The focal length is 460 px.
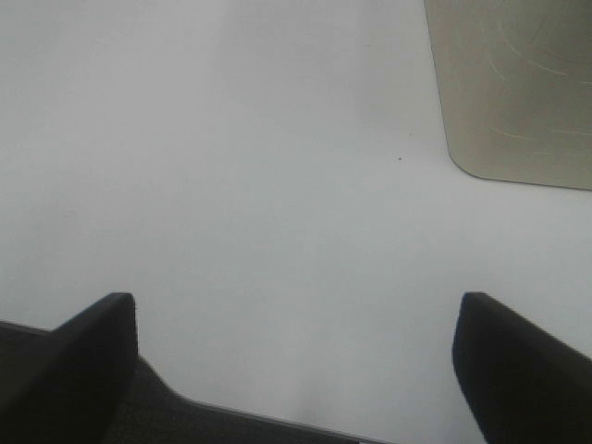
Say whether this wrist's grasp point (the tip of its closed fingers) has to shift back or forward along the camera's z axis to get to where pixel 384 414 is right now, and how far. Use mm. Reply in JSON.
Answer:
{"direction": "forward", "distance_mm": 188}

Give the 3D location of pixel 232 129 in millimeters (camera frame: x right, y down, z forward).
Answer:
(-60, -72, 436)

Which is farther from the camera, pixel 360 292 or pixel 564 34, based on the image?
pixel 360 292

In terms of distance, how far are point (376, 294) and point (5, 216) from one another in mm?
296

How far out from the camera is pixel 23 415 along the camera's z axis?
0.237 ft

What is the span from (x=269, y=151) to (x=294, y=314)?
15.6 centimetres

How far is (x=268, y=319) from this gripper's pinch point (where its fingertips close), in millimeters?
225

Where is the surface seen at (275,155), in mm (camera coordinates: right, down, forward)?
(-19, -46, 423)

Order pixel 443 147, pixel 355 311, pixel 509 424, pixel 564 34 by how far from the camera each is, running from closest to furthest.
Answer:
pixel 509 424 < pixel 564 34 < pixel 355 311 < pixel 443 147

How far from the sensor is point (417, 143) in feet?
1.46

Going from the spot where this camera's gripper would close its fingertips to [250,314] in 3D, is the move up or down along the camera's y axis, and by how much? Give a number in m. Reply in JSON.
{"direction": "down", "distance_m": 0.048}

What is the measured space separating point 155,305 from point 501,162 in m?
0.30

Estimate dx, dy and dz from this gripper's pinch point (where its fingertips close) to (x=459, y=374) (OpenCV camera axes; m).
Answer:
(0.042, 0.012, -0.001)

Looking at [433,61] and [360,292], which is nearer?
[360,292]

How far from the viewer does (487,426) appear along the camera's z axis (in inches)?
4.15

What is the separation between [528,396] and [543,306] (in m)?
0.31

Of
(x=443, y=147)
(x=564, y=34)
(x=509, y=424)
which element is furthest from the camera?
(x=443, y=147)

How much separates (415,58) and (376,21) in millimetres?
73

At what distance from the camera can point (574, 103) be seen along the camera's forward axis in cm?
32.7

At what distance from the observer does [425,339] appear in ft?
1.11

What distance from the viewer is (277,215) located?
38.7 centimetres

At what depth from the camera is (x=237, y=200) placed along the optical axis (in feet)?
1.29

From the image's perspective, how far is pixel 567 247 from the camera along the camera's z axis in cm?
39.2

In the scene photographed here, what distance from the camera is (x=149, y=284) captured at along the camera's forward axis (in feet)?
1.13

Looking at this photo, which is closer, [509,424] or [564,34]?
[509,424]

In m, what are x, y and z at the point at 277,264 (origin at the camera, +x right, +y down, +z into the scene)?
(-0.015, 0.046, 0.363)
